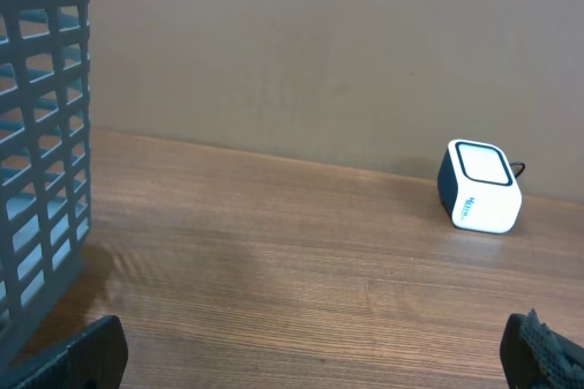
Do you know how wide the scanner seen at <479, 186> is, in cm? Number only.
11.4
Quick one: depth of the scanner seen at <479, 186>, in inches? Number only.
19.3
